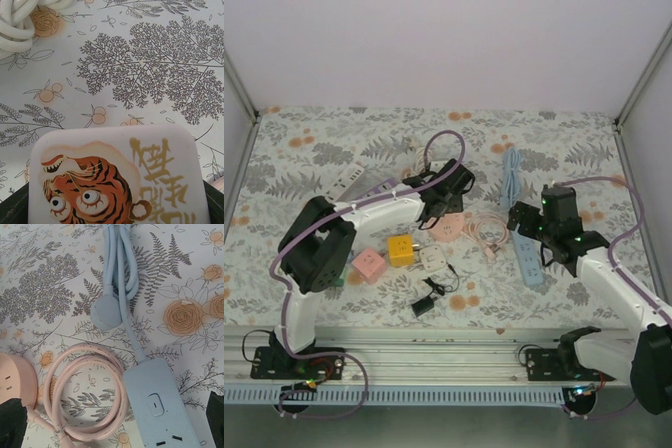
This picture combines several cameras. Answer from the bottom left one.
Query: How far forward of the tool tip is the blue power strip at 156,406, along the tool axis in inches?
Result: Approx. 2.3 inches.
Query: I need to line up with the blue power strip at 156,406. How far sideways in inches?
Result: 1.2 inches right.
